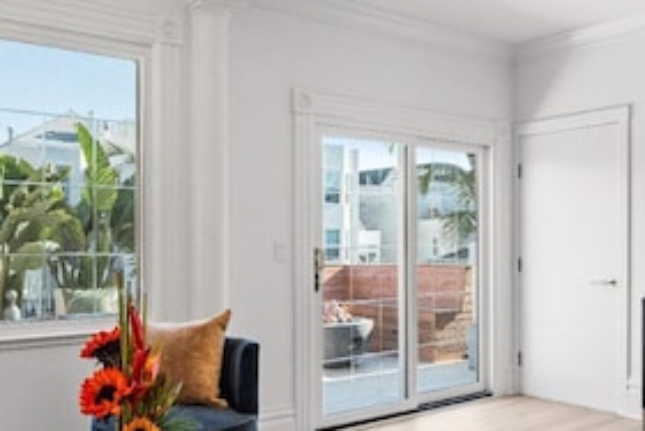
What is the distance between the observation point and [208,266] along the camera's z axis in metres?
3.64

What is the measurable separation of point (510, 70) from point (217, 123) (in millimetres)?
2644

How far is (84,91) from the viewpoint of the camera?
3504 mm

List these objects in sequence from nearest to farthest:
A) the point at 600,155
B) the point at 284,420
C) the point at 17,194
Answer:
the point at 17,194, the point at 284,420, the point at 600,155

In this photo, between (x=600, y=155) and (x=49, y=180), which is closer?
(x=49, y=180)

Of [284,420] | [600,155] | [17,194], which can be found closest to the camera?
[17,194]

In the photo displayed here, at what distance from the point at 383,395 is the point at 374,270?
0.82 m

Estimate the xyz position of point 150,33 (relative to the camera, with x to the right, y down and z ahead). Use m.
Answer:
(-0.85, -0.89, 3.60)

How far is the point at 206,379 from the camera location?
9.83 feet

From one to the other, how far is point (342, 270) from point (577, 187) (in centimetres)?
177

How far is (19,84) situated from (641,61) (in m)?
3.68

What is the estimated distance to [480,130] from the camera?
17.0 feet

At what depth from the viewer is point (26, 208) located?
3.30m

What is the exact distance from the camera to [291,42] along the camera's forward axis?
4.23m

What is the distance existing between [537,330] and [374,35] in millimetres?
2403

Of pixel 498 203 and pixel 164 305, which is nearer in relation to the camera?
pixel 164 305

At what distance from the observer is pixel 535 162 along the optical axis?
5260 millimetres

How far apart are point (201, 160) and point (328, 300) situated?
4.26 ft

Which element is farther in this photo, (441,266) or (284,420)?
(441,266)

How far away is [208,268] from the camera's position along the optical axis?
3.64 meters

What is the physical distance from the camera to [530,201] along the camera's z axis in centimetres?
528

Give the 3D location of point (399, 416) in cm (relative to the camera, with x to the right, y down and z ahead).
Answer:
(50, 132, 466)

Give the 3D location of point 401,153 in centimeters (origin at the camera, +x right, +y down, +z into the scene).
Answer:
(53, -41, 484)
